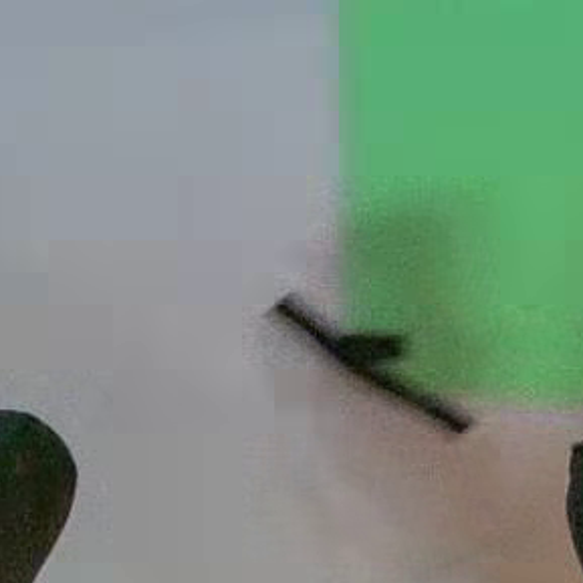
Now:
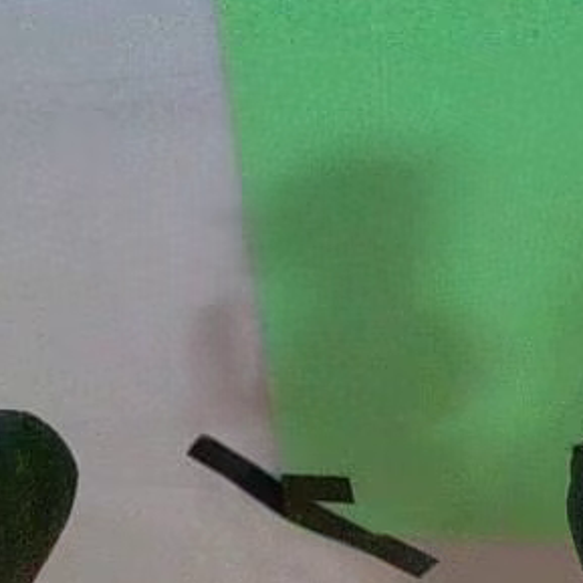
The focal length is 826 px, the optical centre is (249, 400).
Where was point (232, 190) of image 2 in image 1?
[331, 70]
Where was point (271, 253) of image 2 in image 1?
[357, 125]
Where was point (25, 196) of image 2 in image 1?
[163, 73]
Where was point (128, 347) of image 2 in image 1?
[232, 210]
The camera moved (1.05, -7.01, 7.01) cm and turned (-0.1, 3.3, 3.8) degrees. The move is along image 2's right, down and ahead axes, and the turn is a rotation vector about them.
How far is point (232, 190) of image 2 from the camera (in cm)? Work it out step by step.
In image 1: (331, 70)
Lens distortion: small
Corrected for the turn = (331, 70) rotated by (0.1, -3.3, -3.8) degrees = (261, 66)
Disparity in y = 66 − 190 = -124 px
Pixels from centre = 66 − 400 = -334 px
Depth = (focal length × move down − pixels from centre × move ahead) / disparity = (826 × (-7.01) − (-334) × 7.01) / (-124) = (-5790.26 − (-2341.34)) / (-124) = -3448.92 / (-124) = 27.8 cm
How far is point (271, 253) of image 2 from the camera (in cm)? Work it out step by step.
In image 1: (357, 125)
Lens distortion: small
Corrected for the turn = (357, 125) rotated by (0.1, -3.3, -3.8) degrees = (291, 120)
Disparity in y = 120 − 253 = -133 px
Pixels from centre = 120 − 400 = -280 px
Depth = (focal length × move down − pixels from centre × move ahead) / disparity = (826 × (-7.01) − (-280) × 7.01) / (-133) = (-5790.26 − (-1962.8)) / (-133) = -3827.46 / (-133) = 28.8 cm
